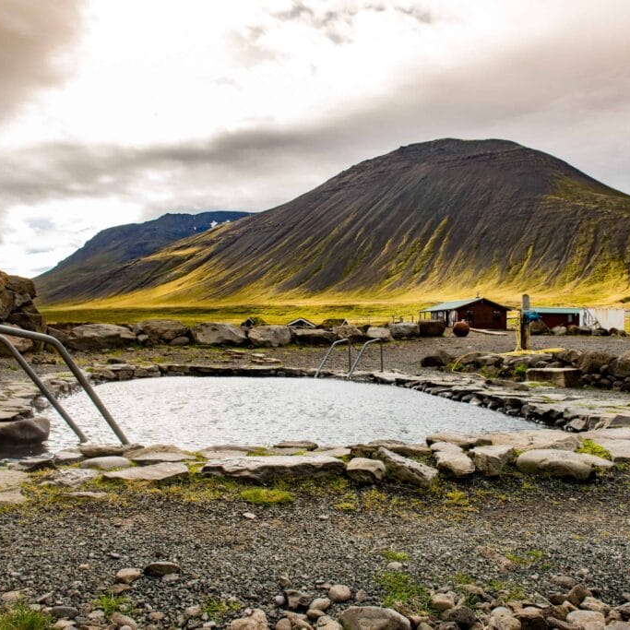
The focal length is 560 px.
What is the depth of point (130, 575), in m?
3.686
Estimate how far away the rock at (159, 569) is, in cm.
378.6
